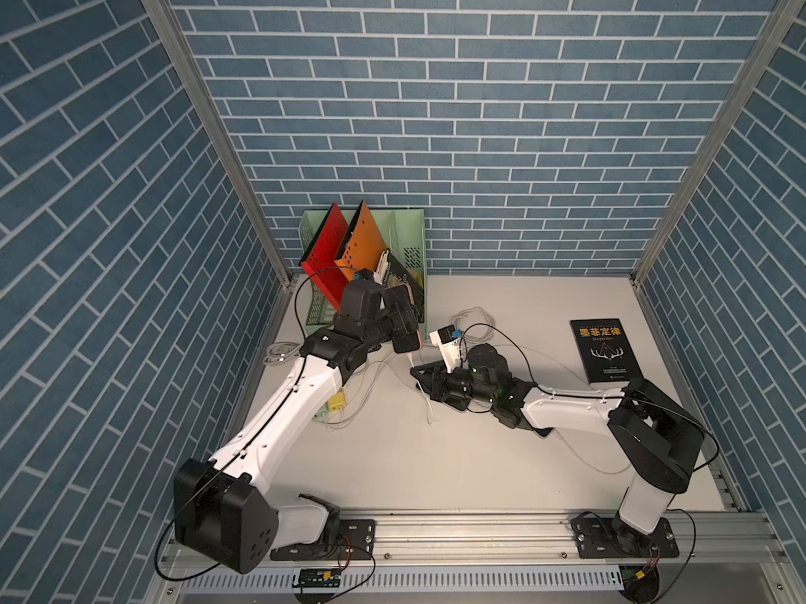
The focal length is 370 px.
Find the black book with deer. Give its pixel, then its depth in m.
(607, 337), 1.062 m
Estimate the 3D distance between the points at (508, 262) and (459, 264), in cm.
16.3
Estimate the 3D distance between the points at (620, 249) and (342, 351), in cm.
99.6
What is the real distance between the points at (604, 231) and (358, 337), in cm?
87.0
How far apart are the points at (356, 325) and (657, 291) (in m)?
1.020
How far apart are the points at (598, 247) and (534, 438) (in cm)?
64.2
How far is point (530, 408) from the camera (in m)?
0.630
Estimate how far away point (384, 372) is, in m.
0.997
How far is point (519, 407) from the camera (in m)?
0.646
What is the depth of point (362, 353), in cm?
58.3
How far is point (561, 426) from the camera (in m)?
0.604
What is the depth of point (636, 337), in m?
1.087
